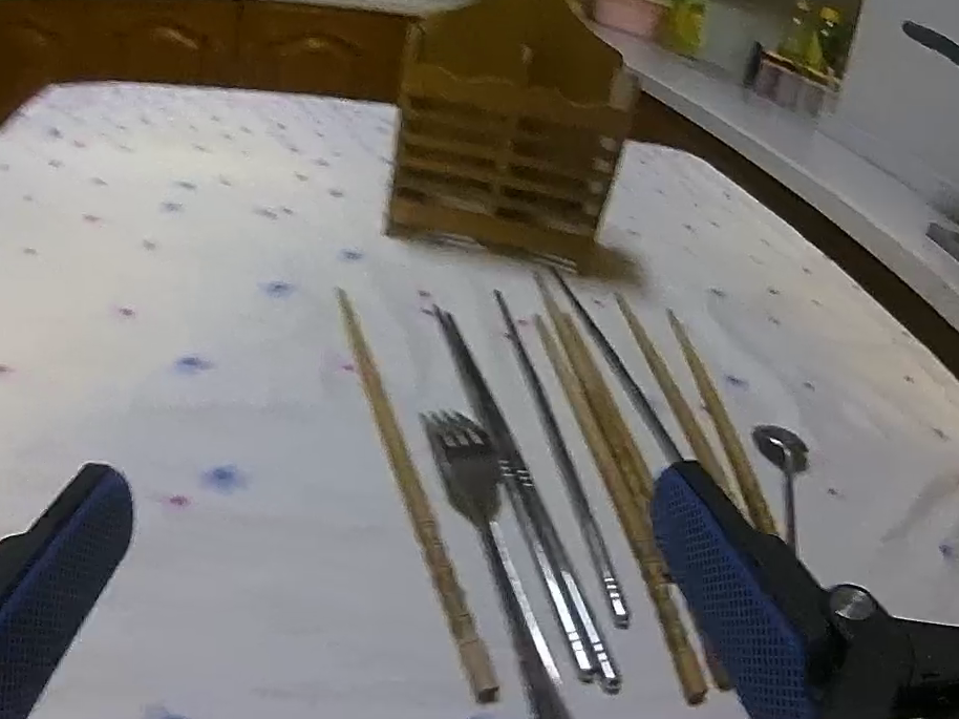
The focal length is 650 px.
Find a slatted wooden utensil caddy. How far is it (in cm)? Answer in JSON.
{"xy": [513, 98], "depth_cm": 37.6}
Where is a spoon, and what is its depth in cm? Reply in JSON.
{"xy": [775, 444], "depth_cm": 29.1}
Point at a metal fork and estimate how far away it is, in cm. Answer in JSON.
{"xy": [467, 458], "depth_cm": 26.4}
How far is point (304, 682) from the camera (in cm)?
16.7
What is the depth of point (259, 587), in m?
0.19
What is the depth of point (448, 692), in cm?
17.0
